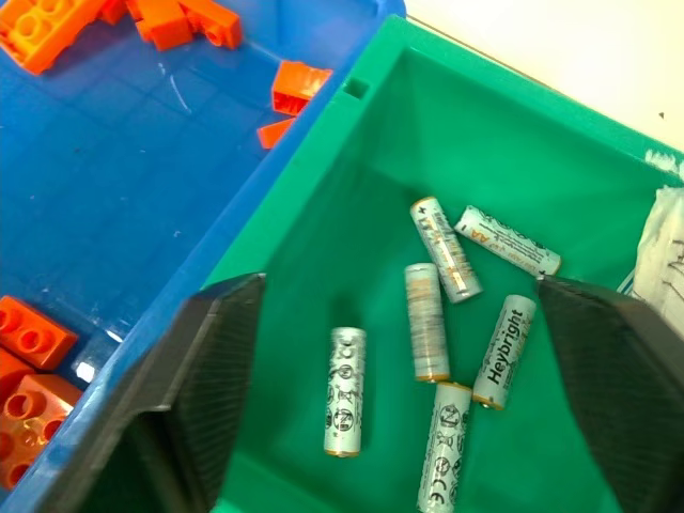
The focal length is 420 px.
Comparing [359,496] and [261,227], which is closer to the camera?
[261,227]

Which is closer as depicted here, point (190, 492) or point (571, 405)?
point (190, 492)

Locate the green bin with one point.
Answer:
[321,229]

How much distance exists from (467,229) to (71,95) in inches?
7.94

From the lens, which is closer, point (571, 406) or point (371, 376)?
point (571, 406)

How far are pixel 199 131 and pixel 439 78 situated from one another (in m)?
0.120

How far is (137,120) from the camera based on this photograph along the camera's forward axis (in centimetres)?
20.3

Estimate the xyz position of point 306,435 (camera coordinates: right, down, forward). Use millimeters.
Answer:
(-12, 72, 169)

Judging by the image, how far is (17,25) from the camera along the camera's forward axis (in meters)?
0.201

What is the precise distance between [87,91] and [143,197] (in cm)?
6.6

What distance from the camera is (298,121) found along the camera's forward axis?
0.136m

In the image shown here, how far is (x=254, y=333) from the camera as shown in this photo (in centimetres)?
9.1

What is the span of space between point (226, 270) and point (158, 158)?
119 mm

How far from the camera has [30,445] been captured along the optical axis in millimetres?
139

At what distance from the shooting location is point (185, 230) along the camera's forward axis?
190 mm

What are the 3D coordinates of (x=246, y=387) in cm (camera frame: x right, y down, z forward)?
(-1.8, 2.6, 8.4)

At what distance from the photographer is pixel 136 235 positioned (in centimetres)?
18.7

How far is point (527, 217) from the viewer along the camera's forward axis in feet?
0.600
